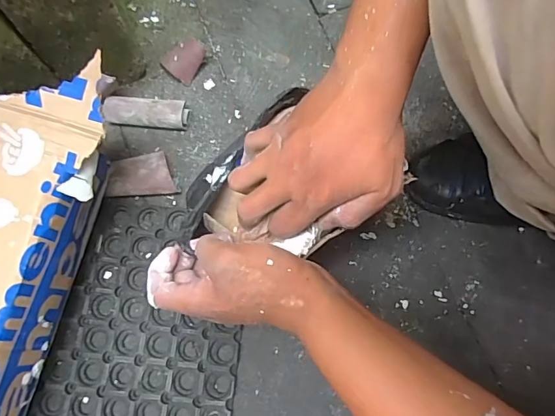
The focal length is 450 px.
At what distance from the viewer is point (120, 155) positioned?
22.09 inches

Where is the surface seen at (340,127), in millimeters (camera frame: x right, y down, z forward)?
(45, -57, 316)

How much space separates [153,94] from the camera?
0.594 metres

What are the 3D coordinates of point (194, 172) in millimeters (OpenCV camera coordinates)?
(-106, -45, 571)

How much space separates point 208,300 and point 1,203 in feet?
0.779

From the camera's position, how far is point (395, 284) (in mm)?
531

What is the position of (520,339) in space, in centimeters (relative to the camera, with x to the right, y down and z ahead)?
(27.8, 15.0, 51.0)

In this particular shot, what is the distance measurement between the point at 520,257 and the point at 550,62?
1.339 feet

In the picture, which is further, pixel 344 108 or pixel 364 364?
pixel 344 108

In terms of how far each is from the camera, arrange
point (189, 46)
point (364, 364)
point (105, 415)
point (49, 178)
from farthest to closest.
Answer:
point (189, 46) → point (105, 415) → point (49, 178) → point (364, 364)

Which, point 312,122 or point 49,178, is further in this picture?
point 49,178

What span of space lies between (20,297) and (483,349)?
0.483m

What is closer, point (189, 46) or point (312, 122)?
point (312, 122)

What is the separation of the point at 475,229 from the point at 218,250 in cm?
36.7

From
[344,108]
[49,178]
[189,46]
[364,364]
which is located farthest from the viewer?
[189,46]

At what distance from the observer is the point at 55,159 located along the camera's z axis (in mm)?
416

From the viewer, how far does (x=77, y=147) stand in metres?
0.417

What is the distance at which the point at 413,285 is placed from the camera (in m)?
0.531

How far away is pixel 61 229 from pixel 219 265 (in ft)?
0.692

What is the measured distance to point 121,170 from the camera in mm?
546

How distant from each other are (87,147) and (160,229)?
0.150 m

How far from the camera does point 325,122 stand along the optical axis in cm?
32.1

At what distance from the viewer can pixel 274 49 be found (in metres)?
0.611
